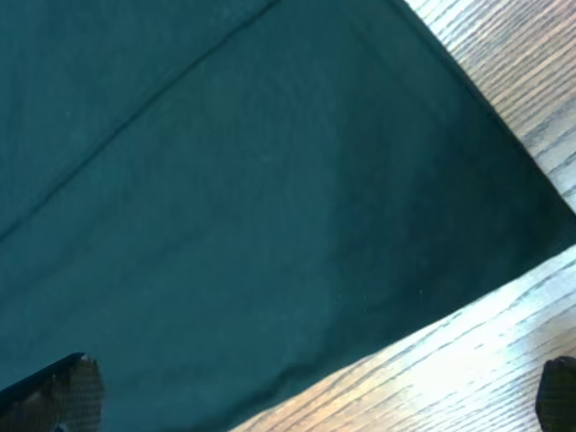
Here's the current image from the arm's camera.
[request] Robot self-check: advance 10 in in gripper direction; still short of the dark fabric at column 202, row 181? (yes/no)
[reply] No
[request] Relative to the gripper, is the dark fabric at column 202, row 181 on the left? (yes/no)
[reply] Yes
